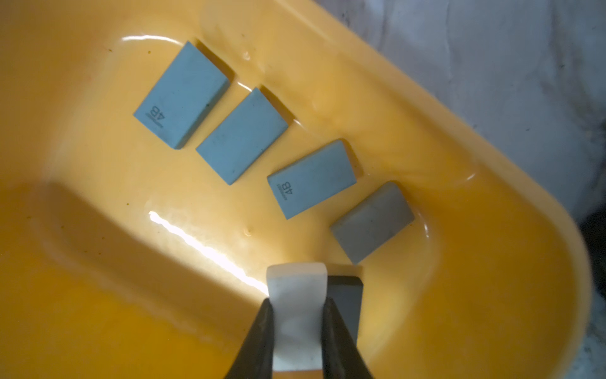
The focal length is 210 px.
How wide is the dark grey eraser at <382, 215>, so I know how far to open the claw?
About 1.0 in, judging by the image.
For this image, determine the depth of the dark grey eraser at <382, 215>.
I'd estimate 4.7 in.
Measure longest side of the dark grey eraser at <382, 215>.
close to 1.7 in
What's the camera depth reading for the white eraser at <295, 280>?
Looks like 3.3 in.
